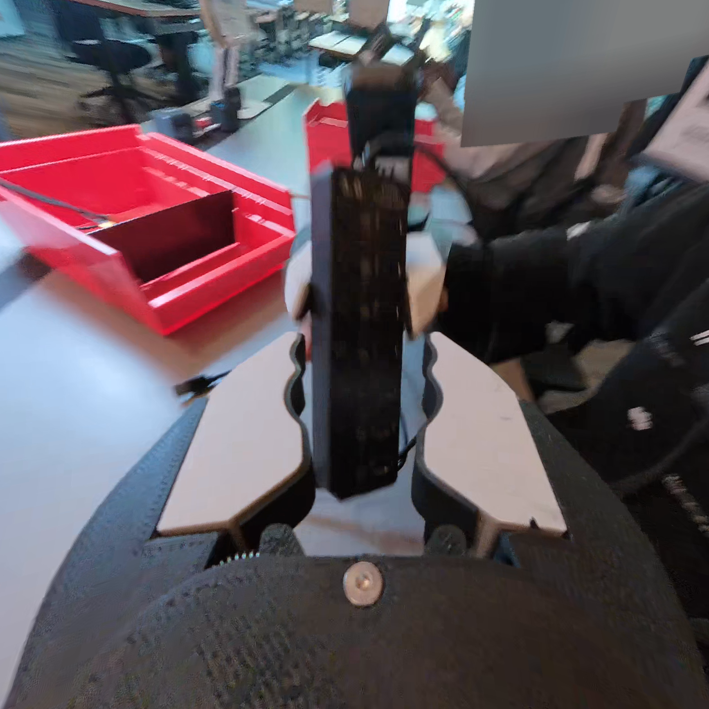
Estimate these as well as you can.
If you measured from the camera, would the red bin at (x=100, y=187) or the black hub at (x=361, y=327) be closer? the black hub
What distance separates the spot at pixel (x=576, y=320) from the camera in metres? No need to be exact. roughly 0.40 meters
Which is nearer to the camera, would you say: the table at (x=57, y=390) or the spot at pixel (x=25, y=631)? the spot at pixel (x=25, y=631)
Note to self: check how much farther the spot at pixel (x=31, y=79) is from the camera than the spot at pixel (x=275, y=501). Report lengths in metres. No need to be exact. roughly 3.27 meters
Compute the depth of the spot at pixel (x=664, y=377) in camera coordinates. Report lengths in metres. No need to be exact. roughly 0.26 meters
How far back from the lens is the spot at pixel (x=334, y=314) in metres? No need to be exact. roughly 0.15 meters
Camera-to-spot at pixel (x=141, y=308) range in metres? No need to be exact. roughly 0.32 meters
